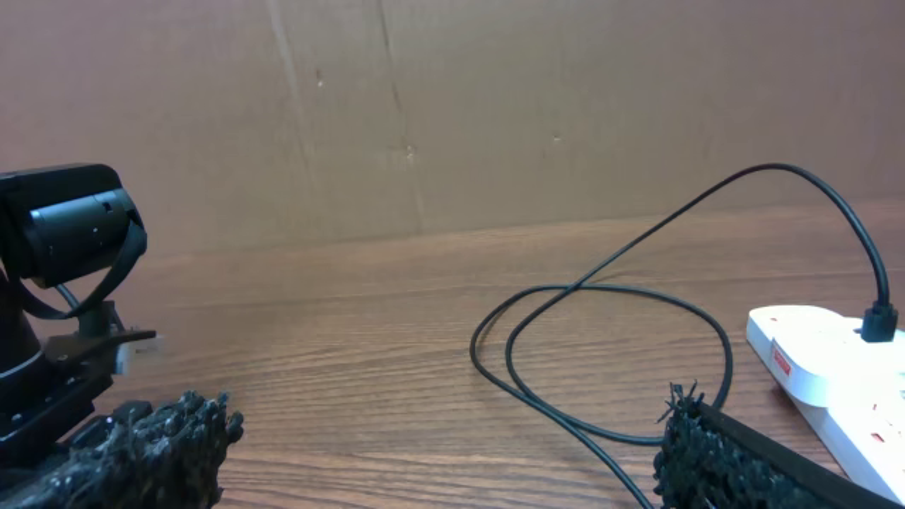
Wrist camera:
Estimate how much forward motion is left before the fingertips draw level with the white adapter block seen at (840, 373).
Answer:
13.4 cm forward.
How far left or right should I steer the arm to line up with the white adapter block seen at (840, 373)?
Answer:
My estimate is 22.0 cm right.
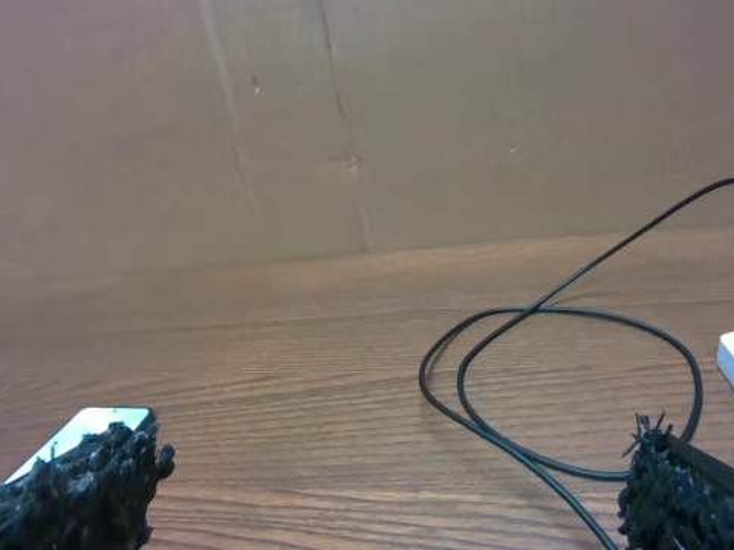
Estimate how much forward motion is left before the fingertips draw level with the phone.
Answer:
24.5 cm forward.
How far left or right should I steer the arm to line up with the phone?
Answer:
My estimate is 25.6 cm left.
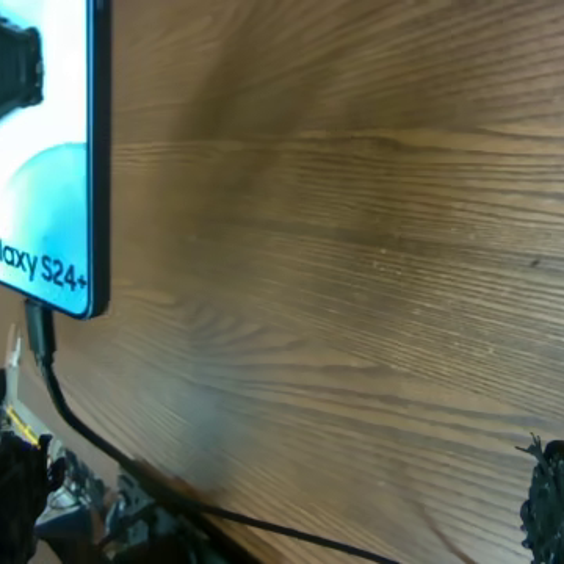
Estimate how much forward motion is left before the fingertips draw level with the phone.
Answer:
8.9 cm forward.
How far left or right should I steer the arm to line up with the phone?
Answer:
My estimate is 8.1 cm left.
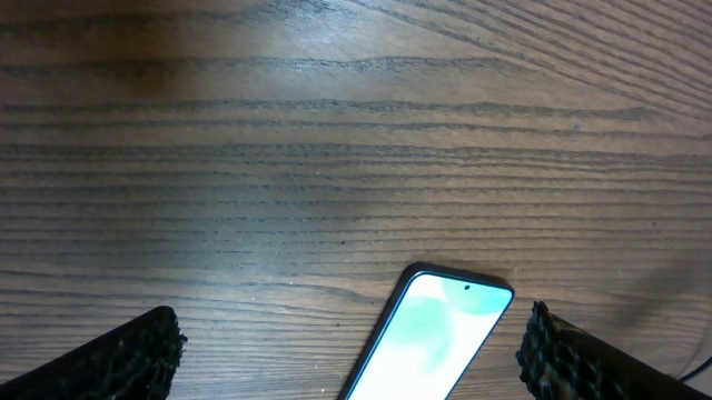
Estimate how much forward motion is left before the fingertips draw level with the phone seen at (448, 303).
Answer:
8.7 cm forward.
How far left or right should I steer the arm to line up with the phone?
Answer:
My estimate is 5.3 cm right.
